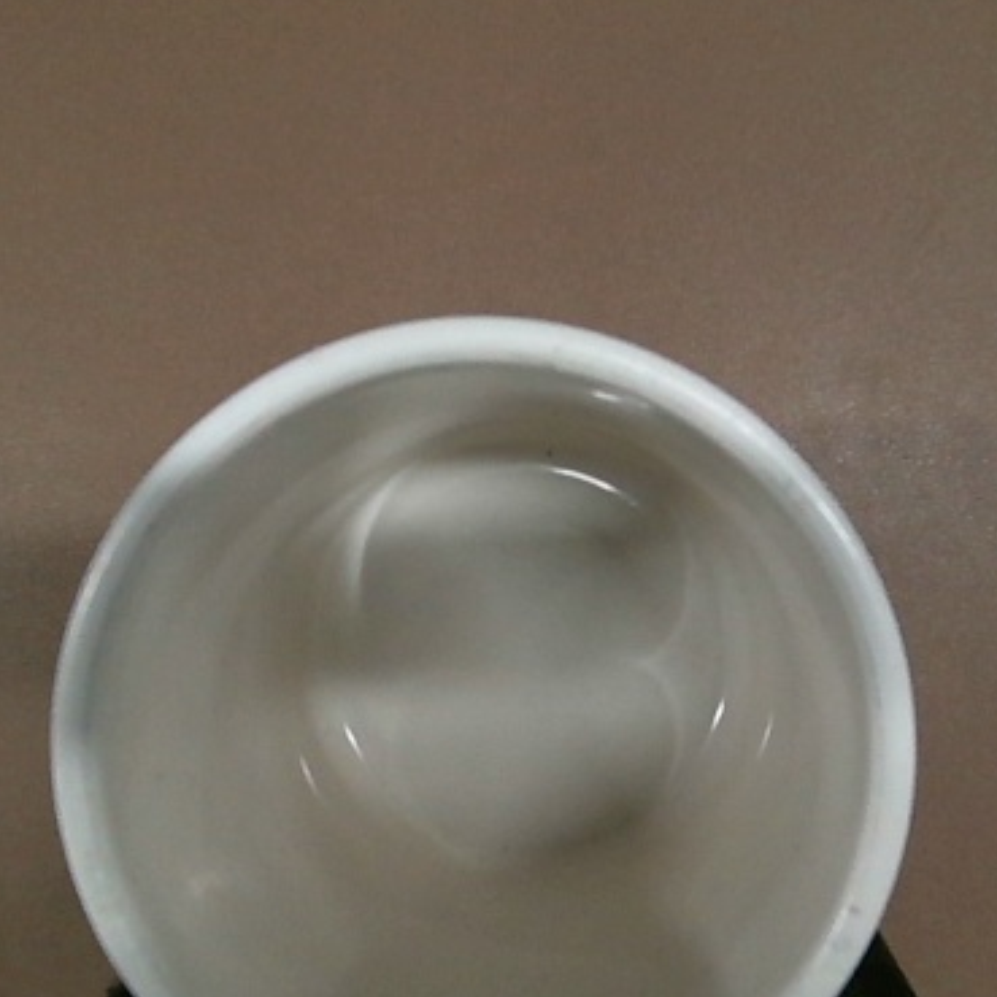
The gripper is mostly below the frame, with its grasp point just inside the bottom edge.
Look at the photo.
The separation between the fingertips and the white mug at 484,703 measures 4.8 centimetres.
